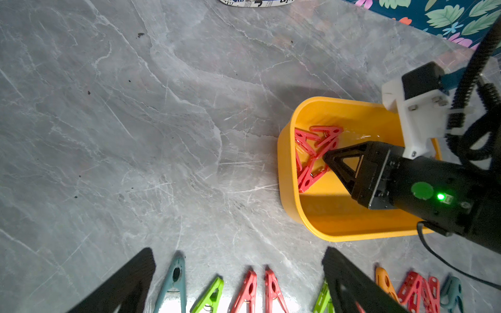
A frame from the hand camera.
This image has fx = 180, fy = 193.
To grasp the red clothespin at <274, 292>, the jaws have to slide right.
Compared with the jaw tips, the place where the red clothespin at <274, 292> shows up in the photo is lower.
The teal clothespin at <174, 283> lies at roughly 204 mm from the camera.
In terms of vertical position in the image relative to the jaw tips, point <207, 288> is further down.
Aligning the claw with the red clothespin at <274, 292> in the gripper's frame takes 39 mm right and 153 mm down.
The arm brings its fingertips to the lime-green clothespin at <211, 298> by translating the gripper 37 mm left, 148 mm down and 53 mm forward.
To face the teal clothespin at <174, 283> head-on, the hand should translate 79 mm left and 126 mm down.
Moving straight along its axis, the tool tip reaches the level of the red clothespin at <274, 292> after 61 mm.
